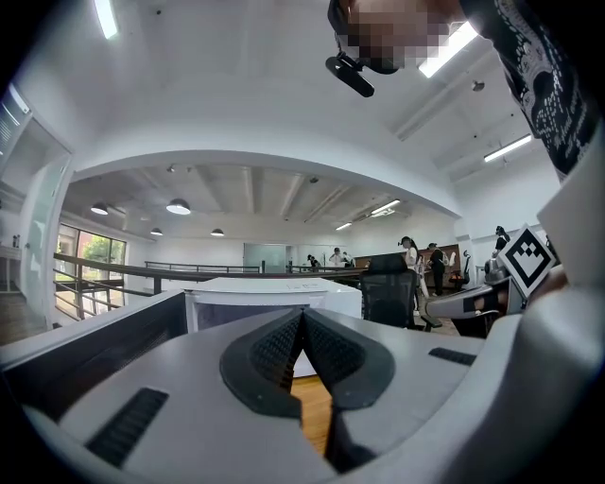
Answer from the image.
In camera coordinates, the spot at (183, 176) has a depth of 10.1 ft.
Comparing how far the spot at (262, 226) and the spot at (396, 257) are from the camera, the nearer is the spot at (396, 257).
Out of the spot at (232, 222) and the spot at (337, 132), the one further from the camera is the spot at (232, 222).
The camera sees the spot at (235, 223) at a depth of 16.8 ft.
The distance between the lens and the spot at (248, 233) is 17.0 ft.
